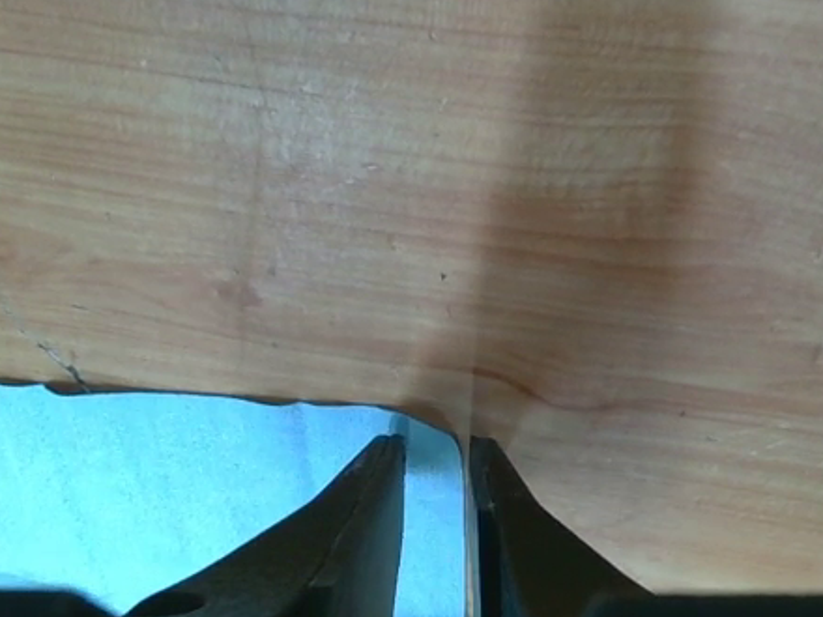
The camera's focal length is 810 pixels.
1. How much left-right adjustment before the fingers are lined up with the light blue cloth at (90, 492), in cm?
Left: 7.5 cm
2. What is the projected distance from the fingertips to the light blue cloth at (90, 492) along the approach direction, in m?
Around 0.006 m
